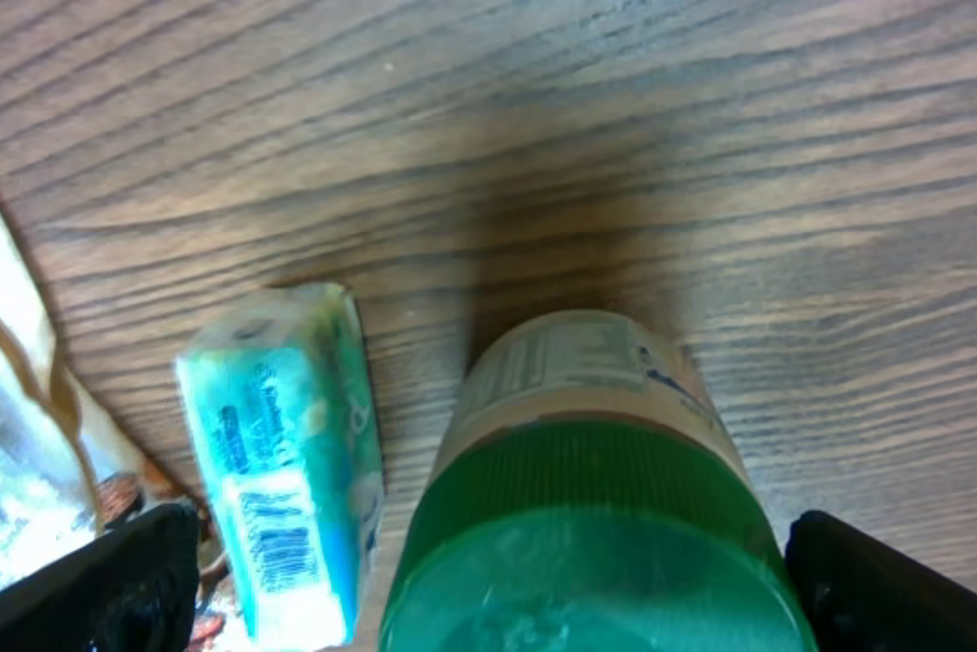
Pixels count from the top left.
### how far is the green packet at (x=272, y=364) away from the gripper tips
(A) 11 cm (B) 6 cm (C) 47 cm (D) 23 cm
B

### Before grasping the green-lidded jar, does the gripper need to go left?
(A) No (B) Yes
A

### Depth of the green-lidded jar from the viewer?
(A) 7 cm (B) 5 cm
A

